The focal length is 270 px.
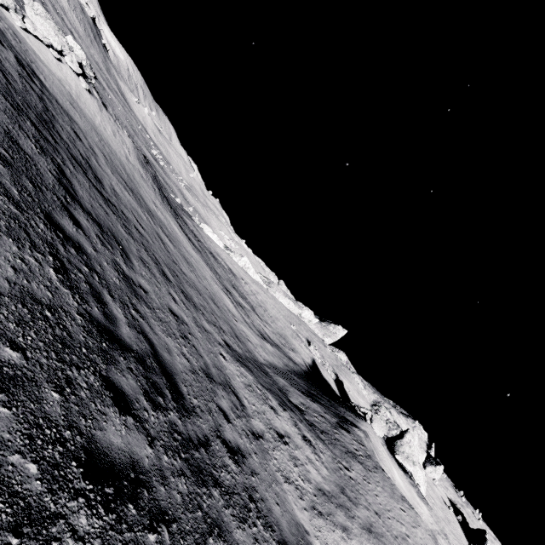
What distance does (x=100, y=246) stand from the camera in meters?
6.25

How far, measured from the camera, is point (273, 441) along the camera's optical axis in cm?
908

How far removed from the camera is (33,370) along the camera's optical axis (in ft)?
8.72

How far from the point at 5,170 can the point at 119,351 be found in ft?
11.2

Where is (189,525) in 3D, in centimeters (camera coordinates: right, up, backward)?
(-105, -321, -346)

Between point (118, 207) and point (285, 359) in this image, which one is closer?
point (118, 207)

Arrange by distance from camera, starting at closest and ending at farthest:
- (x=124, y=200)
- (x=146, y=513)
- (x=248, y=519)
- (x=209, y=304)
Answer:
(x=146, y=513) < (x=248, y=519) < (x=124, y=200) < (x=209, y=304)

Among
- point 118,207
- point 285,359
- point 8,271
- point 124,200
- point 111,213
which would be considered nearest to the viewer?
point 8,271

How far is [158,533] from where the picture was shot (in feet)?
9.59

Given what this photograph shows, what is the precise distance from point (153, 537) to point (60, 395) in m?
1.77

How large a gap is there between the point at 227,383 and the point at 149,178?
17788 mm

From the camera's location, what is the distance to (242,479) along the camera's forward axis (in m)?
5.79

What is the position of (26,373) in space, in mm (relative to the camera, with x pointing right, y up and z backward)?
(-2319, -953, -2572)

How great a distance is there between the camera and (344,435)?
15031 mm

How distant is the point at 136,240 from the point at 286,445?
8.88 m

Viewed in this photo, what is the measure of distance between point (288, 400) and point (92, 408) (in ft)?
39.0

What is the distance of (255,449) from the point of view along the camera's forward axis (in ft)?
25.0

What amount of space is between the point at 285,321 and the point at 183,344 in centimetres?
3055

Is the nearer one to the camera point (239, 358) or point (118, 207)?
point (118, 207)

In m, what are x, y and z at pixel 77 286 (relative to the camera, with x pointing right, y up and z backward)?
(-3.09, -0.22, -4.31)

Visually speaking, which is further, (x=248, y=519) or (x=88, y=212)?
(x=88, y=212)

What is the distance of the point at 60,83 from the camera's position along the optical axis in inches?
548

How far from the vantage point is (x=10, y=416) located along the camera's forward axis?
7.24 feet
